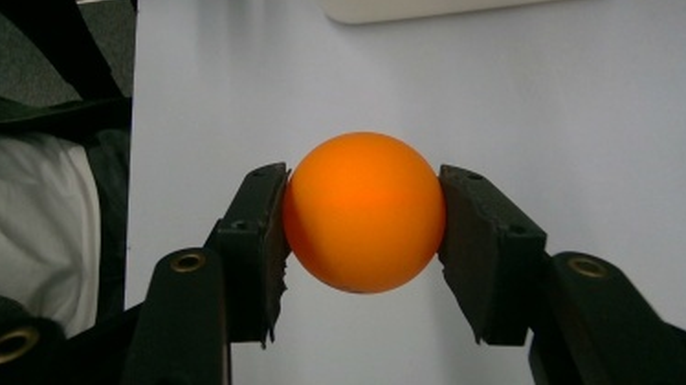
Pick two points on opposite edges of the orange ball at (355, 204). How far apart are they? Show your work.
True span ≈ 3.5 cm
Edges: (307, 156), (421, 270)
Apparent span = √((421 − 307)² + (270 − 156)²) = 161 px
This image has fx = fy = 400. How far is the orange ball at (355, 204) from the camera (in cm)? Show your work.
Depth = focal length × true span ÷ apparent span = 400 × 3.5 ÷ 161 = 8.7 cm
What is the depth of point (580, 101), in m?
0.283
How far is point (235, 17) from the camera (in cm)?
33.0
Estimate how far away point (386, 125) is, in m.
0.289
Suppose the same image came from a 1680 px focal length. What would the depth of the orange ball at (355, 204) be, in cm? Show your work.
Depth = focal length × true span ÷ apparent span = 1680 × 3.5 ÷ 161 = 36.5 cm
